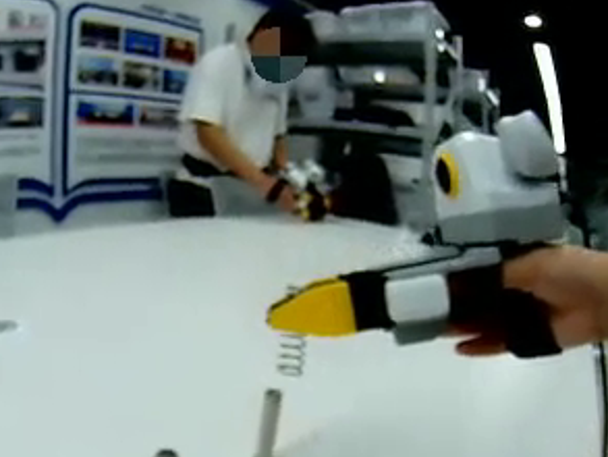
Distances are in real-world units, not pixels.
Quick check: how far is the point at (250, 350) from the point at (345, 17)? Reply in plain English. Measured point to point, the point at (250, 350) and the point at (345, 17) are 2.63 m apart.
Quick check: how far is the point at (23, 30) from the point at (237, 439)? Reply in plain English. Measured point to point, the point at (23, 30) and the point at (237, 439) are 2.32 m apart.
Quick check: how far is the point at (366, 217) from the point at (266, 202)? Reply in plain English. Measured point to point, the point at (366, 217) and the point at (266, 202) are 0.96 m apart.
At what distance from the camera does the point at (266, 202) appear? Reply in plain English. The distance between the camera and the point at (266, 202) comes out to 1.67 m.
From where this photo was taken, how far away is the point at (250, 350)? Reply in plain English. The point at (250, 350) appears at a camera distance of 0.45 m.
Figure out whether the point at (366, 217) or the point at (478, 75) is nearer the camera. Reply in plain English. Of the point at (366, 217) and the point at (478, 75), the one nearer the lens is the point at (366, 217).
